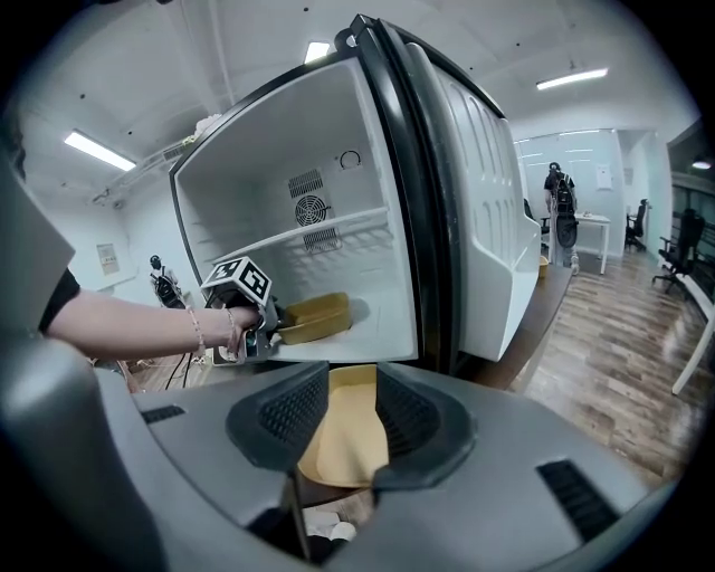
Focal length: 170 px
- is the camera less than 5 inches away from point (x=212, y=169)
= nope
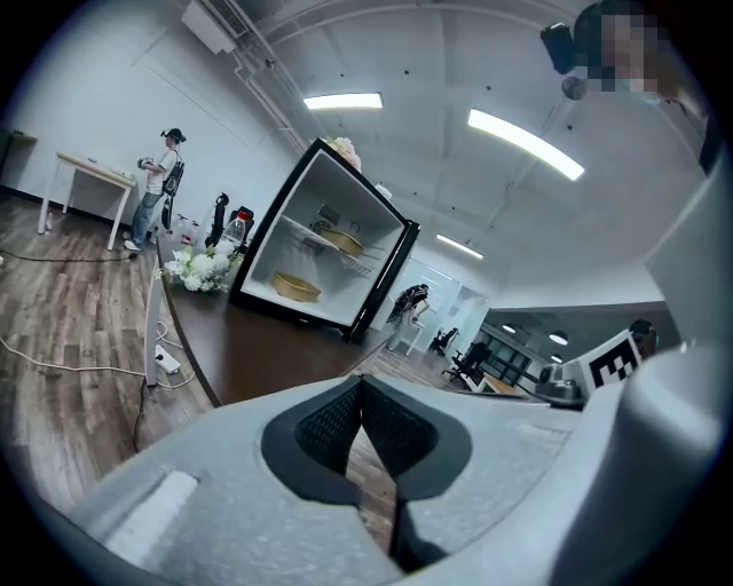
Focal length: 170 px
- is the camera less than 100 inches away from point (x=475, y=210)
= nope
